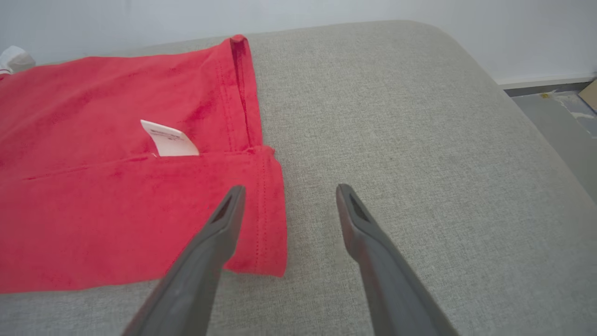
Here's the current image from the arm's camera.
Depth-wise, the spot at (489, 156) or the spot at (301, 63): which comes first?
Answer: the spot at (489, 156)
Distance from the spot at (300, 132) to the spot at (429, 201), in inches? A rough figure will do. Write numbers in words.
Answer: five inches
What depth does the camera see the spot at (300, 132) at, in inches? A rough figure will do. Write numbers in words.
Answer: eight inches
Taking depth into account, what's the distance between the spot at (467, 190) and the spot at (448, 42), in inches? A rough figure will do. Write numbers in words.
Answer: nine inches
